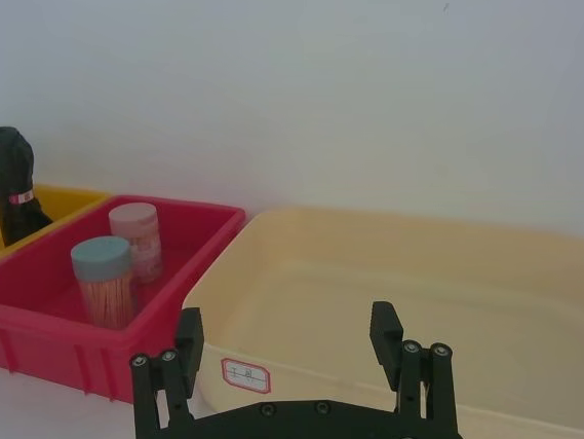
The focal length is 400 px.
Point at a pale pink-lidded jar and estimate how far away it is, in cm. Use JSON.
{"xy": [132, 221], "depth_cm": 41.1}
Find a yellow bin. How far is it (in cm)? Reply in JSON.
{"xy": [62, 204], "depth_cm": 52.7}
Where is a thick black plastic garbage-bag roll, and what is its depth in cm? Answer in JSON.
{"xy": [3, 149], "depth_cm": 41.6}
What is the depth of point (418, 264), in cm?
43.8
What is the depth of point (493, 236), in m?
0.406
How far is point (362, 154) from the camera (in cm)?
42.2
